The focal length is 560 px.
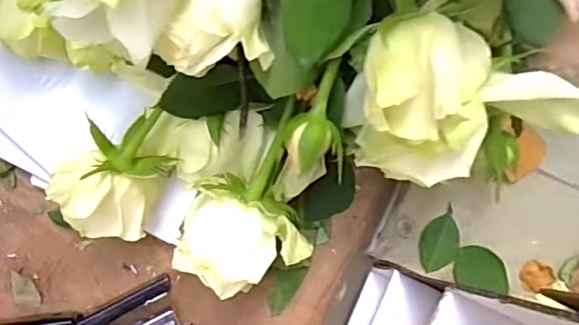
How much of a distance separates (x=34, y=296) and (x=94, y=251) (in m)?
0.040

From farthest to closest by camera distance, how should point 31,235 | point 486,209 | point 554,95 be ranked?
point 486,209 → point 31,235 → point 554,95

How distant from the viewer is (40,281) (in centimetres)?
27.9

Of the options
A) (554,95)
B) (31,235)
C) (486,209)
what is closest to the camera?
(554,95)

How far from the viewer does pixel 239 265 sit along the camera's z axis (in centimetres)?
25.6

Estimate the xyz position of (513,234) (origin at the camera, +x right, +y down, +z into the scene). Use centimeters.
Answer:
(11.4, 3.8, 31.7)

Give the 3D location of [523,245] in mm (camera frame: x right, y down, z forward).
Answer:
(120, 44, 318)

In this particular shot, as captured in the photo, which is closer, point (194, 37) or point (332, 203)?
point (194, 37)

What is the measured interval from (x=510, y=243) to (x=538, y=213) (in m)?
0.021

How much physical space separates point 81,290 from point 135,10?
0.165 metres

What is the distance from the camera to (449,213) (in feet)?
1.017

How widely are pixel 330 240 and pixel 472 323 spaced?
0.365 ft

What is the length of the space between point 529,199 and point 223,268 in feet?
0.551

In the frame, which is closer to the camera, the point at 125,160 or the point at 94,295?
the point at 125,160

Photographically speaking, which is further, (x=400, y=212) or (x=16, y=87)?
(x=400, y=212)

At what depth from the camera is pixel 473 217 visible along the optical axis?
1.028ft

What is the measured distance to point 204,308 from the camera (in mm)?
302

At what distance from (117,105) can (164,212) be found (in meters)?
0.061

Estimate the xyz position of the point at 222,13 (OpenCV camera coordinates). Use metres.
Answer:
(-0.024, -0.053, 0.203)

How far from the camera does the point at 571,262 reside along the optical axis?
0.320 metres

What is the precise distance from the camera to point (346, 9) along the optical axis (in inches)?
8.17

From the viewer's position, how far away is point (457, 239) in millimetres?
310

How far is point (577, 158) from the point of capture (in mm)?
328
